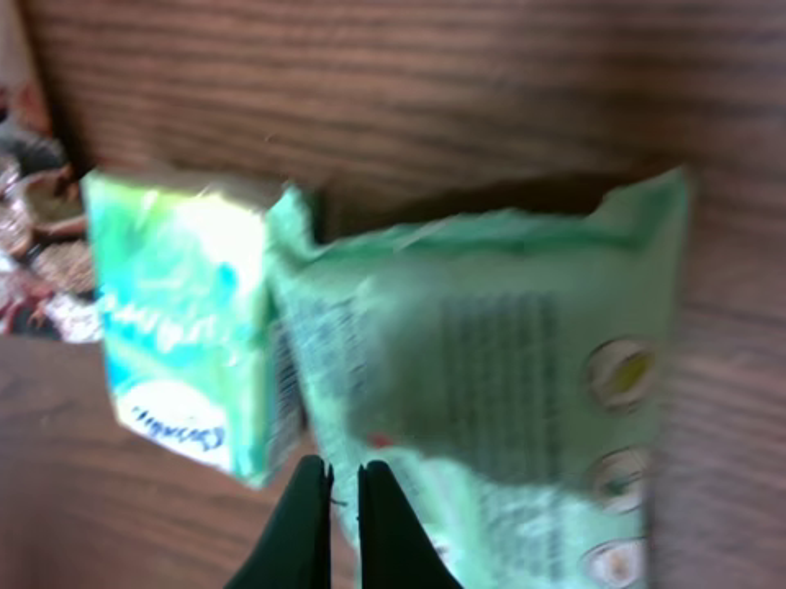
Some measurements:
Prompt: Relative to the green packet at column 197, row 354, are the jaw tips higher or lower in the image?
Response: lower

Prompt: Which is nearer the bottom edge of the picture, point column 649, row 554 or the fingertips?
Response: point column 649, row 554

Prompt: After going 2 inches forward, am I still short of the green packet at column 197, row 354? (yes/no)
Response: no

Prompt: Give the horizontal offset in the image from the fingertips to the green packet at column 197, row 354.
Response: 4.0 centimetres left

